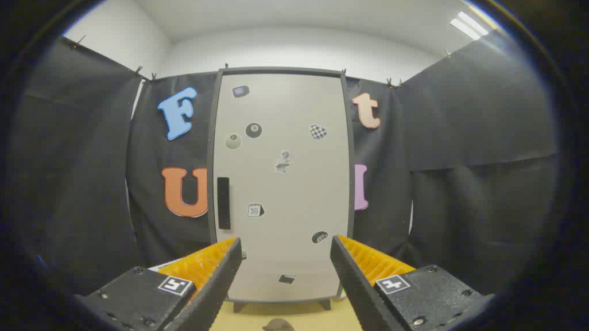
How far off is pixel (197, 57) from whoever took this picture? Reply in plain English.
Pixel (197, 57) sits about 144.5 centimetres away.
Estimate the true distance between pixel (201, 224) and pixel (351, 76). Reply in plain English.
Just about 171.4 centimetres.
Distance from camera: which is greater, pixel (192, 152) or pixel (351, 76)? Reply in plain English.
Pixel (351, 76) is farther.
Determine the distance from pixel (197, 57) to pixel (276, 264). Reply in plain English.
About 210.9 centimetres apart.
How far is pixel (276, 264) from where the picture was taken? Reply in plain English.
I'd estimate 44.8 centimetres.
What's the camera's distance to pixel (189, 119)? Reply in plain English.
The camera is 104.6 centimetres from pixel (189, 119).
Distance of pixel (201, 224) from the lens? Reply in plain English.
Roughly 97.1 centimetres from the viewpoint.
